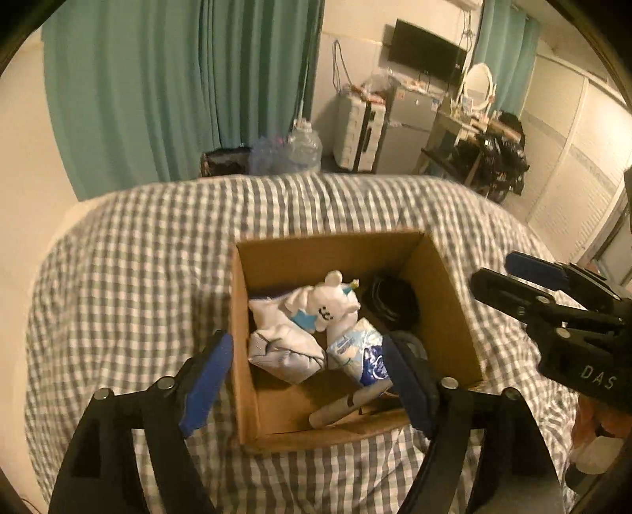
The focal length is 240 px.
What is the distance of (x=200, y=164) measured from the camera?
1653 mm

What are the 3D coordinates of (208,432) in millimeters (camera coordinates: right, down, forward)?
(-94, 156, 181)

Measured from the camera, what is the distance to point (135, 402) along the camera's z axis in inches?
2.40

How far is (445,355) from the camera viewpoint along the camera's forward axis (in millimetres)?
226

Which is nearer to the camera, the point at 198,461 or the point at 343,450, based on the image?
the point at 198,461

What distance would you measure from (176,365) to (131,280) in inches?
4.95

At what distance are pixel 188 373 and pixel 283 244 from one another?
174mm

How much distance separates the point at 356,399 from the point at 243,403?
0.10m

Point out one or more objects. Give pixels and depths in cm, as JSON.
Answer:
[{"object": "tissue pack", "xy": [363, 356], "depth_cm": 22.7}, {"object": "cardboard box", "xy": [446, 308], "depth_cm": 22.9}]

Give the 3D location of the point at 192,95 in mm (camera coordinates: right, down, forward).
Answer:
(-879, -1345, 1349)

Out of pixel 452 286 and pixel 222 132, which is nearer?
pixel 452 286

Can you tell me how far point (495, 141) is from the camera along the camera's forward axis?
2.971 ft

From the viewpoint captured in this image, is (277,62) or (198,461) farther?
(277,62)

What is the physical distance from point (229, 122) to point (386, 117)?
1.32 m

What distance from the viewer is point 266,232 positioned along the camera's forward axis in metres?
0.33

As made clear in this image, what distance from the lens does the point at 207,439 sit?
17.5 cm

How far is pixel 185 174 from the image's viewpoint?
1.42 metres

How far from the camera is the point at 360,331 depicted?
244mm
